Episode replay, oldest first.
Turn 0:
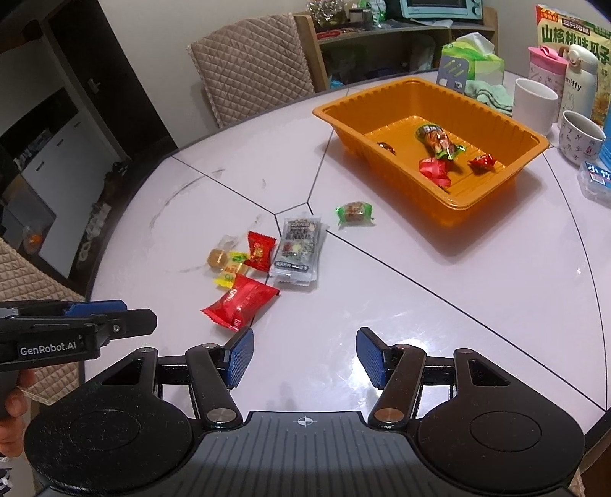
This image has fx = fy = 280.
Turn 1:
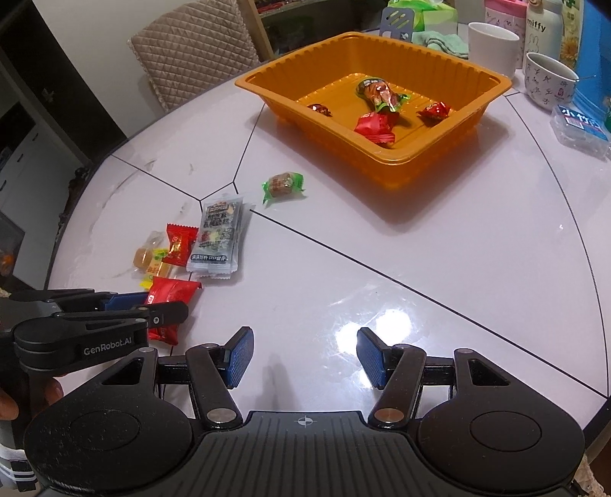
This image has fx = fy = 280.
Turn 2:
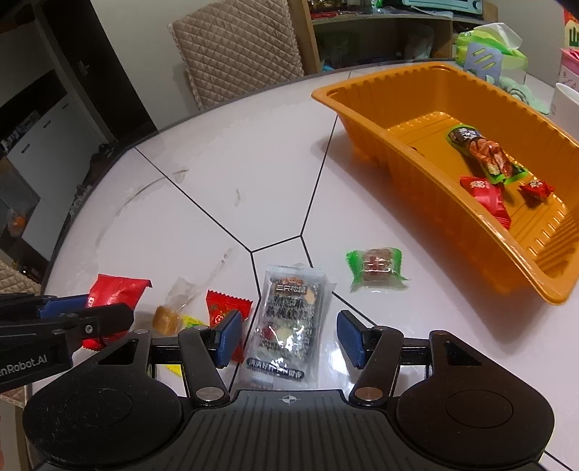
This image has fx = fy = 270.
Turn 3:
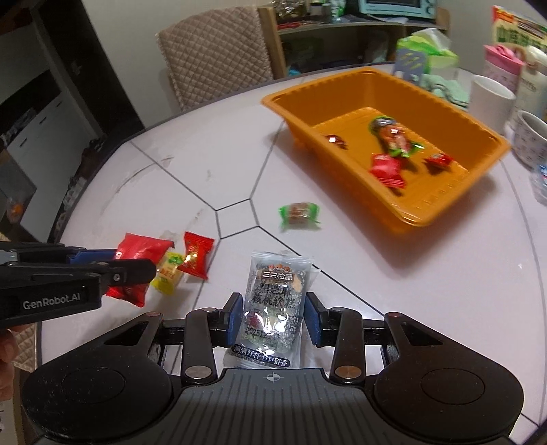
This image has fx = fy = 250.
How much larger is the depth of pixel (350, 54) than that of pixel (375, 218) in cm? around 84.3 cm
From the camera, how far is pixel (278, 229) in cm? around 27.4 cm
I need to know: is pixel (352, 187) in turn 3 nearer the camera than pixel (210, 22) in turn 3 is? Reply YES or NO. YES
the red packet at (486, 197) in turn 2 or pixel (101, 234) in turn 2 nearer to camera the red packet at (486, 197) in turn 2
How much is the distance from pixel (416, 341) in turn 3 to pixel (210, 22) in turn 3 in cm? around 116.9 cm
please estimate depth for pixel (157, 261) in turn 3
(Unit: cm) around 18.9 cm
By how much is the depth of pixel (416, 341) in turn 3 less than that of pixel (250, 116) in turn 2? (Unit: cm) 30.3 cm
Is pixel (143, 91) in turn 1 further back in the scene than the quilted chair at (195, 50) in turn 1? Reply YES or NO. YES
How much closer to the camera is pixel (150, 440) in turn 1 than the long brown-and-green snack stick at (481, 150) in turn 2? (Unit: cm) 15.1 cm
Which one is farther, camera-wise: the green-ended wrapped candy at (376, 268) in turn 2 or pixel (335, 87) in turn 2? pixel (335, 87) in turn 2
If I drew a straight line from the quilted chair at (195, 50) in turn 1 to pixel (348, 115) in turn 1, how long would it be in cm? around 91.3 cm
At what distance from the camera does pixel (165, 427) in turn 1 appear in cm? around 4.9 cm
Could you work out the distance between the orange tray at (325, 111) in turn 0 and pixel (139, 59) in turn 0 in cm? around 120.7 cm
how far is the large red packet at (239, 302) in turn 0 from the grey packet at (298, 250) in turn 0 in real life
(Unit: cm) around 7.9 cm
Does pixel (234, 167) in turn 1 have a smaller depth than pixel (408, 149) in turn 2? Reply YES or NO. NO
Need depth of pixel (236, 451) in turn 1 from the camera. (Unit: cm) around 4.6 cm
